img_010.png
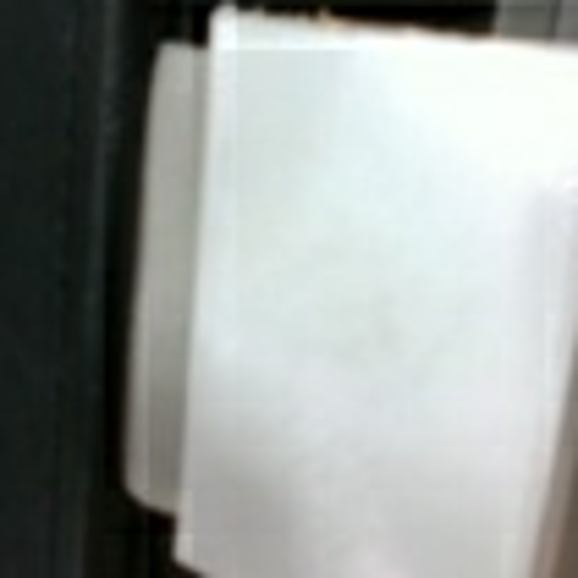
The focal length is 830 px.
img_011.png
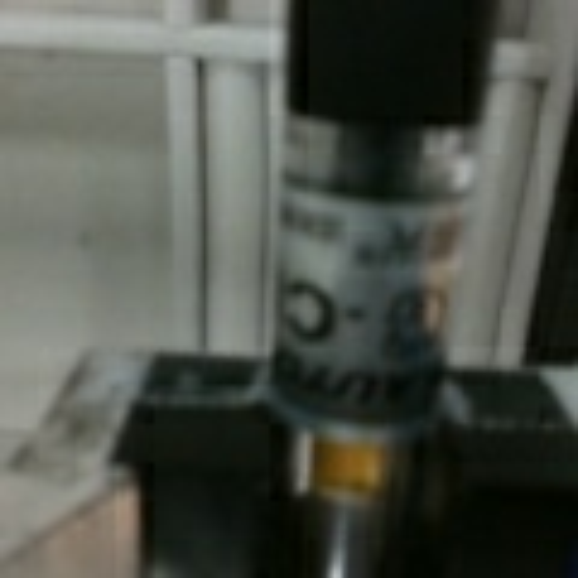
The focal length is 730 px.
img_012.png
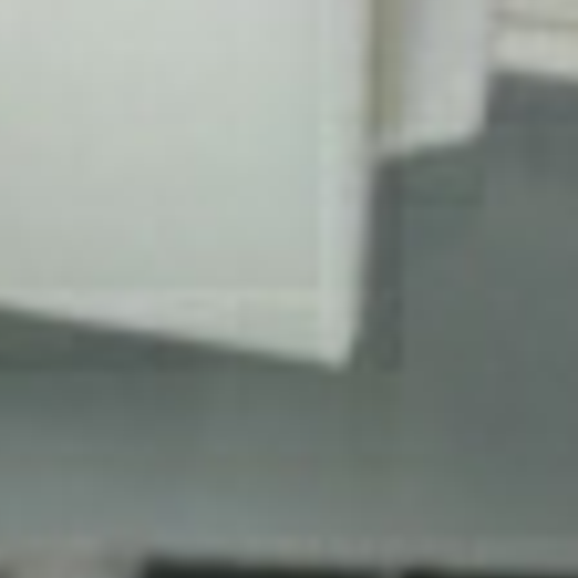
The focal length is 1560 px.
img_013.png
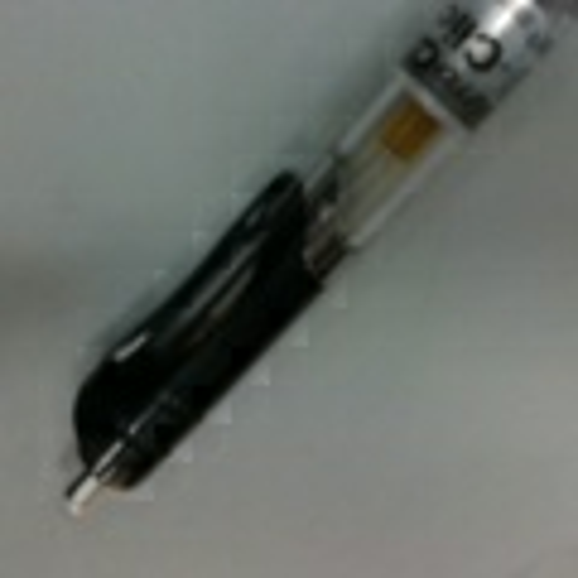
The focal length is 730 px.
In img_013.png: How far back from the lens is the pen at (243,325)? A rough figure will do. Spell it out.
ten centimetres
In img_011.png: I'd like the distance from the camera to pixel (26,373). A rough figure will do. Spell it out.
fifteen centimetres
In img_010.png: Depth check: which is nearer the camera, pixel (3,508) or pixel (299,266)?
pixel (299,266)
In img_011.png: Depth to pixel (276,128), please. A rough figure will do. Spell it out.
eleven centimetres
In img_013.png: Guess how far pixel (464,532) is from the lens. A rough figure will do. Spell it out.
twelve centimetres
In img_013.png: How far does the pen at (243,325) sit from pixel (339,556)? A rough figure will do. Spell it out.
five centimetres
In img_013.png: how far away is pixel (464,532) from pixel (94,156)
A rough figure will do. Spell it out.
eight centimetres
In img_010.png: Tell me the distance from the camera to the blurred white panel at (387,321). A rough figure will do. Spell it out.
five centimetres
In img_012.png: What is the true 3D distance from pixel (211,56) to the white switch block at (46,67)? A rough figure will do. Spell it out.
one centimetre
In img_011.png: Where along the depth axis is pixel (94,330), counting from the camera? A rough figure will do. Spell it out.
fourteen centimetres
